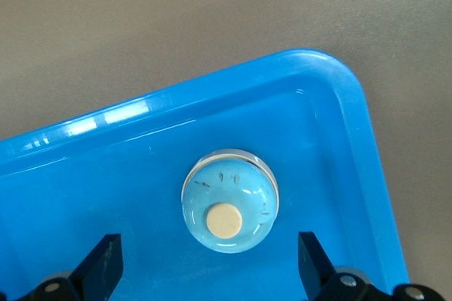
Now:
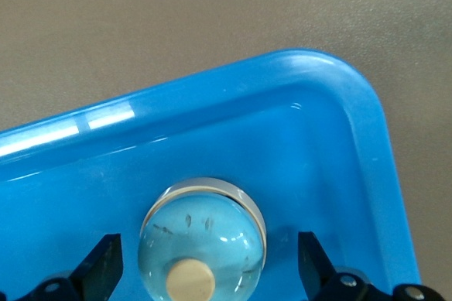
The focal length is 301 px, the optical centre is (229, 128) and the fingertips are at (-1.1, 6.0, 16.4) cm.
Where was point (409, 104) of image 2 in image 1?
[388, 87]
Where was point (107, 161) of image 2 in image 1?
[149, 139]
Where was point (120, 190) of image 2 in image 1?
[161, 161]
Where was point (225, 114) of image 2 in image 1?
[244, 99]
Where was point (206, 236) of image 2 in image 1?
[234, 188]
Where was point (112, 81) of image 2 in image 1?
[156, 76]
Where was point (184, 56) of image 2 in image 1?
[212, 54]
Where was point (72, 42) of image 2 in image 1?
[125, 46]
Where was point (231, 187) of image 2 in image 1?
[250, 155]
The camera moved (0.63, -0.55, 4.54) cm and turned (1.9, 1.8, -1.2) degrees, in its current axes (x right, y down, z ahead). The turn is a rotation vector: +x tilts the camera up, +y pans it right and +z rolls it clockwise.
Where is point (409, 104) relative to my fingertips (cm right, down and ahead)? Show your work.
In image 1: (388, 87)
Lens distortion: small
With the camera's turn undone = (388, 87) rotated by (-1.9, -1.8, 1.2) degrees = (376, 101)
Parallax in x = 376 − 409 = -33 px
Pixels from centre = 376 − 229 = 147 px
Depth = (focal length × move right − pixels from centre × move ahead) / parallax = (301 × 0.63 − 147 × 4.54) / (-33) = (189.63 − 667.38) / (-33) = -477.75 / (-33) = 14.5 cm
Right of the camera = (x − centre x) × depth / focal length = (409 − 229) × 14.5 / 301 = 8.7 cm
Down from the camera = (y − centre y) × depth / focal length = (104 − 128) × 14.5 / 301 = -1.2 cm
From the fingertips = (right, down, depth) − fingertips = (8.7, -1.2, 14.5) − (-1.1, 6.0, 16.4) = (9.8, -7.2, -1.9) cm
Would closing now pinch that exact spot? no
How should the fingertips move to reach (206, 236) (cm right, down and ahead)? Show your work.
In image 1: (234, 188)
Lens distortion: small
With the camera's turn undone = (234, 188) rotated by (-1.9, -1.8, 1.2) degrees = (223, 198)
Parallax in y = 198 − 236 = -38 px
Pixels from centre = 198 − 128 = 70 px
Depth = (focal length × move down − pixels from centre × move ahead) / parallax = (301 × (-0.55) − 70 × 4.54) / (-38) = (-165.55 − 317.8) / (-38) = -483.35 / (-38) = 12.7 cm
Right of the camera = (x − centre x) × depth / focal length = (206 − 229) × 12.7 / 301 = -1.0 cm
Down from the camera = (y − centre y) × depth / focal length = (236 − 128) × 12.7 / 301 = 4.6 cm
From the fingertips = (right, down, depth) − fingertips = (-1.0, 4.6, 12.7) − (-1.1, 6.0, 16.4) = (0.1, -1.4, -3.7) cm
Would closing now pinch that exact spot? maybe
